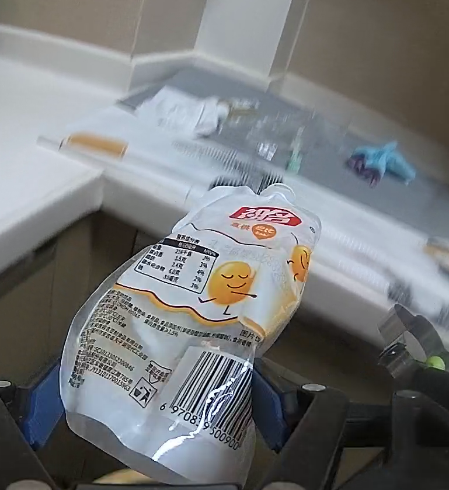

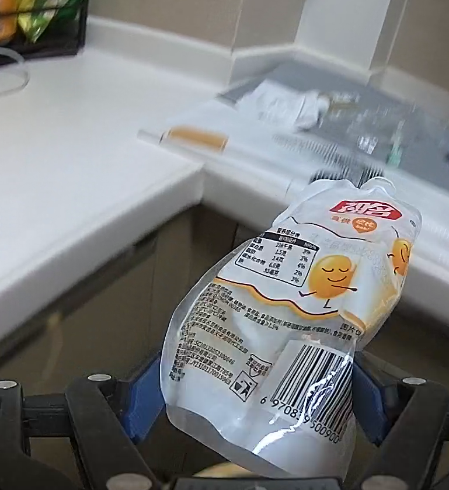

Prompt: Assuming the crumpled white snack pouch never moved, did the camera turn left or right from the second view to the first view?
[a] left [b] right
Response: [b] right

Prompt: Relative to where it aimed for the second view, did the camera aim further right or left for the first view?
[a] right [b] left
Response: [a] right

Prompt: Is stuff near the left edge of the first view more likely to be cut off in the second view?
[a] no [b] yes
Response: [a] no

